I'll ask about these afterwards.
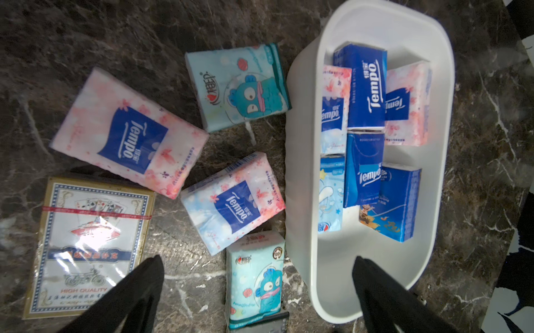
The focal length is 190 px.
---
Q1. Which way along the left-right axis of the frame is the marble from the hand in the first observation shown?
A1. Left

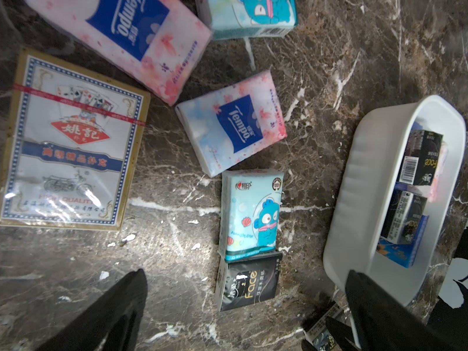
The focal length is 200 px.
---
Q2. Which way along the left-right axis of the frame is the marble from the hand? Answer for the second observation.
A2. Right

